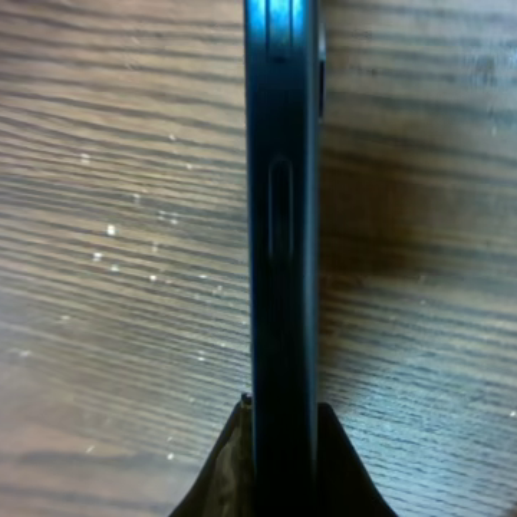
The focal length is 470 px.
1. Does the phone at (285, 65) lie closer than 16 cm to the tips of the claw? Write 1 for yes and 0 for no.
1
